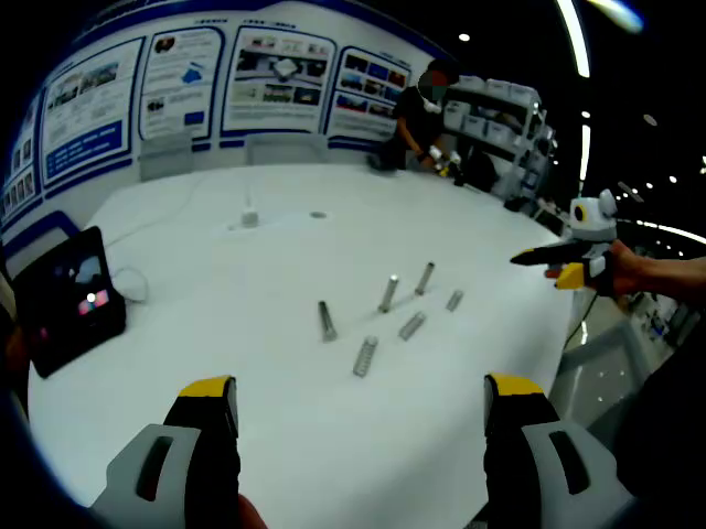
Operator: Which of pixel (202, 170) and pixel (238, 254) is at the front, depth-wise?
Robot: pixel (238, 254)
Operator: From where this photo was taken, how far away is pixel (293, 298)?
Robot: 31.4 centimeters
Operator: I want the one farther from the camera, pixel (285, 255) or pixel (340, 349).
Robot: pixel (285, 255)
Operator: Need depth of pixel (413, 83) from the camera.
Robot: 209.2 centimeters
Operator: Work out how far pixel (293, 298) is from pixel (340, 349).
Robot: 10.1 centimeters
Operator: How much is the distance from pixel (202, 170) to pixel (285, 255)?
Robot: 187.3 centimeters
